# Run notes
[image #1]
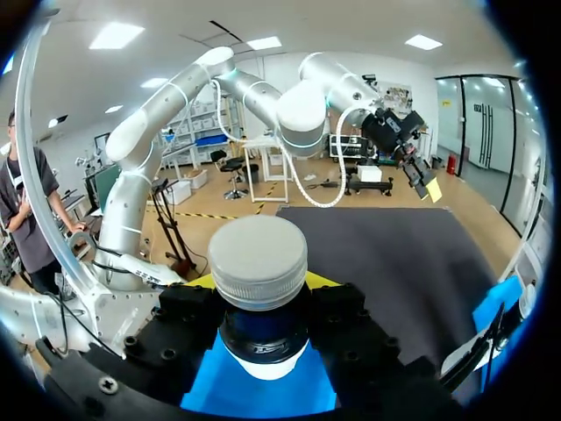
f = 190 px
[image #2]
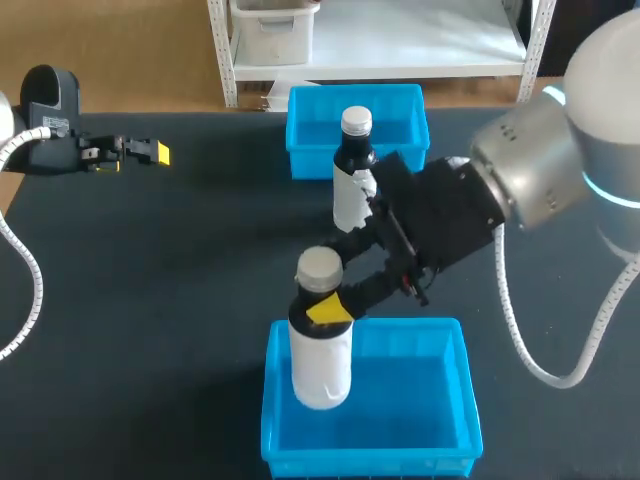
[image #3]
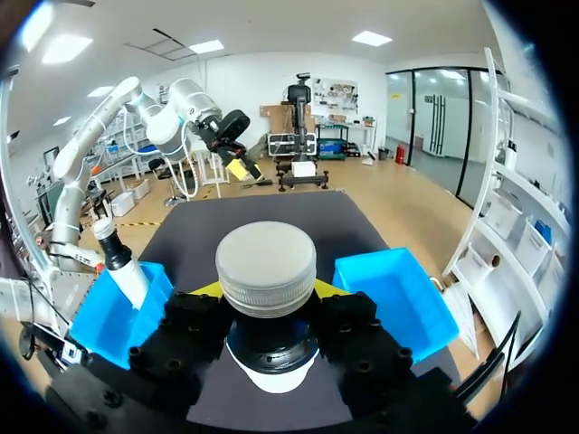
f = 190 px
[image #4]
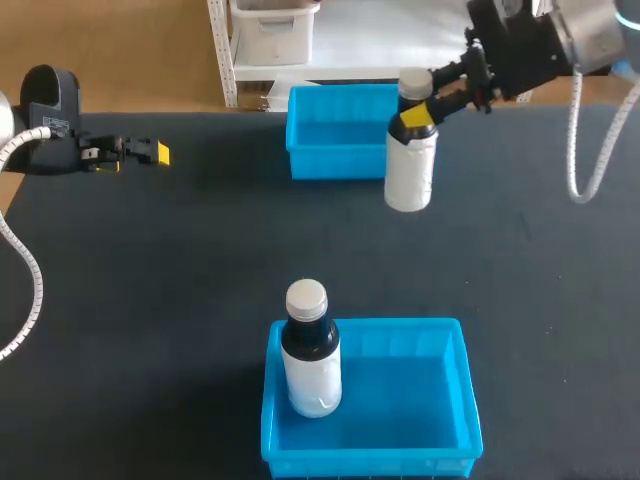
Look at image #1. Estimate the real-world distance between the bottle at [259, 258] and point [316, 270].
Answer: 33.7 cm.
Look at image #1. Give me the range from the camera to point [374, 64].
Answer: 271.8 cm.
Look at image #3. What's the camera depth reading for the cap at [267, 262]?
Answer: 7.5 cm.
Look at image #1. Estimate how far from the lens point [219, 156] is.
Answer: 243.9 cm.
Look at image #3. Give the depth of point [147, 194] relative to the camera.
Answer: 268.1 cm.
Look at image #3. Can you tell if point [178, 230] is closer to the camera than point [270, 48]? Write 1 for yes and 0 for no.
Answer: 1
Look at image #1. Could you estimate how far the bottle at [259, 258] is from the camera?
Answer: 7.4 cm.
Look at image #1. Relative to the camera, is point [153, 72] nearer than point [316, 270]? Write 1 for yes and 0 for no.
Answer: 0
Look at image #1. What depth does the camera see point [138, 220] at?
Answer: 39.2 cm.
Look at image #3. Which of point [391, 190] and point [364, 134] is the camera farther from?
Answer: Point [364, 134].
